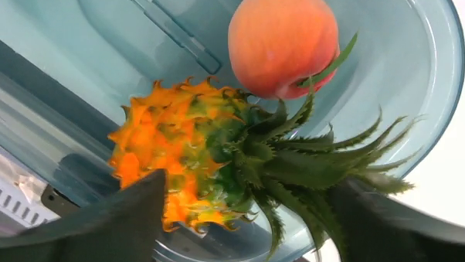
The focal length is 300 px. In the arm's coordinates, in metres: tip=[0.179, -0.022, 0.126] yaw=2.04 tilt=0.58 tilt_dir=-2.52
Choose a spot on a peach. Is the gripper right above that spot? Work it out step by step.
Peach: pixel (283, 38)
Going straight down, the gripper lands at: (245, 164)
Gap right in the image ≈ 0.019 m
Gap up in the image ≈ 0.063 m
Image right, in the arm's axes = (cos(yaw), sin(yaw)) = (cos(2.04), sin(2.04)) = (-0.452, 0.892)
Image up, in the arm's axes = (-sin(yaw), cos(yaw)) = (-0.892, -0.452)
Move = gap right × image right + gap up × image up = 0.019 × (-0.452, 0.892) + 0.063 × (-0.892, -0.452) = (-0.065, -0.012) m
Target = tip + move = (0.179, -0.022) + (-0.065, -0.012) = (0.114, -0.034) m
Length of the move = √((-0.065)² + (-0.012)²) = 0.066 m
Lined up (within 0.02 m)? 0.066 ≥ 0.02, so no
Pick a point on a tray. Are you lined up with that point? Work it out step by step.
Tray: pixel (432, 68)
Going straight down, the gripper lands at: (245, 164)
Gap right in the image ≈ 0.134 m
Gap up in the image ≈ 0.042 m
Image right, in the arm's axes = (cos(yaw), sin(yaw)) = (cos(2.04), sin(2.04)) = (-0.452, 0.892)
Image up, in the arm's axes = (-sin(yaw), cos(yaw)) = (-0.892, -0.452)
Move = gap right × image right + gap up × image up = 0.134 × (-0.452, 0.892) + 0.042 × (-0.892, -0.452) = (-0.098, 0.101) m
Target = tip + move = (0.179, -0.022) + (-0.098, 0.101) = (0.081, 0.079) m
Length of the move = √((-0.098)² + 0.101²) = 0.141 m
Lined up (within 0.02 m)? 0.141 ≥ 0.02, so no
